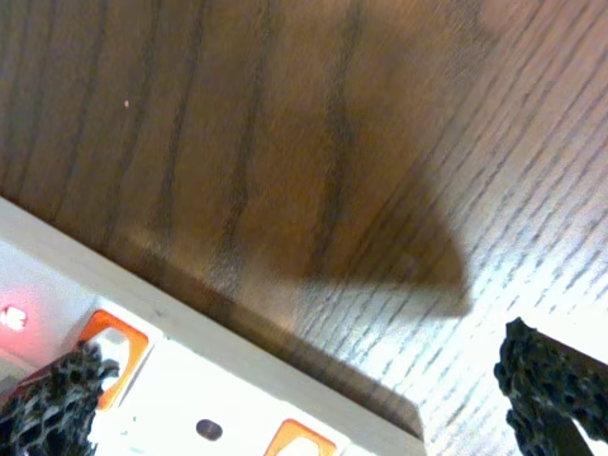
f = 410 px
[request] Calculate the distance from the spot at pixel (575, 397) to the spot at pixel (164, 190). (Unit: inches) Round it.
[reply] Somewhere around 4 inches.
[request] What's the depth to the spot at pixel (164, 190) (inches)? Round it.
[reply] 4 inches or so.
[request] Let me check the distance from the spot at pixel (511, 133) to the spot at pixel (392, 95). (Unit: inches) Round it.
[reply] 1 inch or so.
